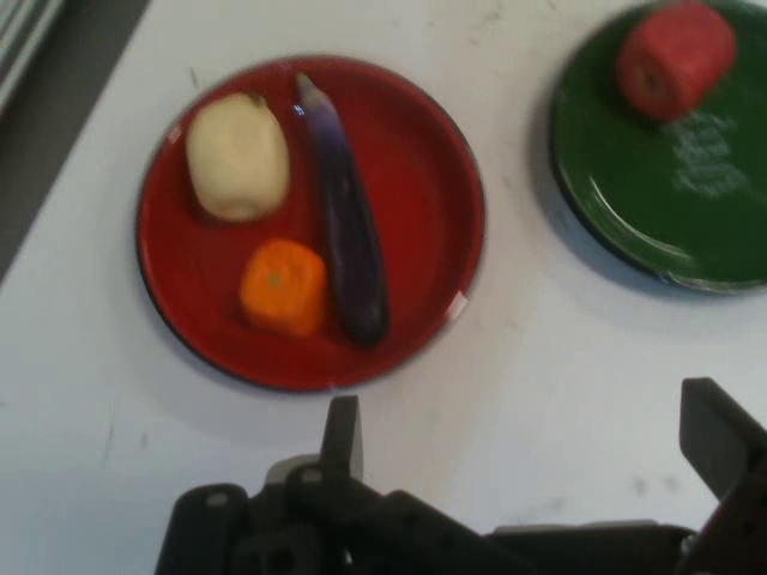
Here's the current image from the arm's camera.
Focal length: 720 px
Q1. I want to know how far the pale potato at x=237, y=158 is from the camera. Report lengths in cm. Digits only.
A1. 48.4

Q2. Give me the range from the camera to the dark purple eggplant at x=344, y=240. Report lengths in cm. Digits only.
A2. 49.7

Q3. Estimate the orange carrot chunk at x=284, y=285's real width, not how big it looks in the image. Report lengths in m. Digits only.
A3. 0.056

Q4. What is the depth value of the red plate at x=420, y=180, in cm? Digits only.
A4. 53.7

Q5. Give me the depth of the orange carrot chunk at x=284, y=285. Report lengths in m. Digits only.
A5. 0.475

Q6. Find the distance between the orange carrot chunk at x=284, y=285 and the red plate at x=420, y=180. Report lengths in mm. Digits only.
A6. 136

